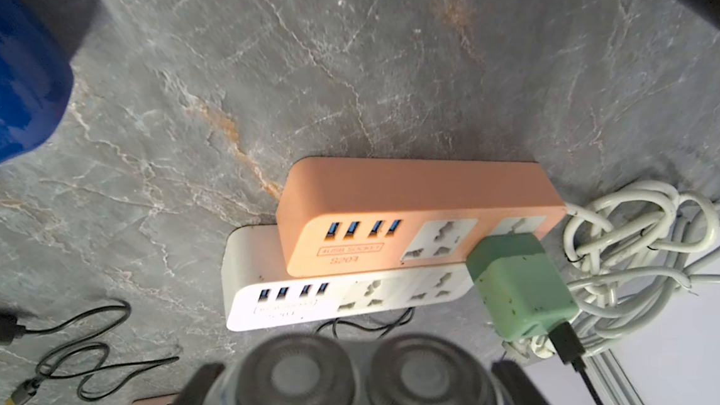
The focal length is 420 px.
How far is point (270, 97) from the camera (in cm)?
16.6
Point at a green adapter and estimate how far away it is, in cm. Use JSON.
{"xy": [531, 304], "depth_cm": 21.2}
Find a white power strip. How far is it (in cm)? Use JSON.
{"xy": [266, 299], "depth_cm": 21.3}
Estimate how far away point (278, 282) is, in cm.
20.4
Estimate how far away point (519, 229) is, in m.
0.238
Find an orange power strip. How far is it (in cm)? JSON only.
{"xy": [367, 216], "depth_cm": 18.5}
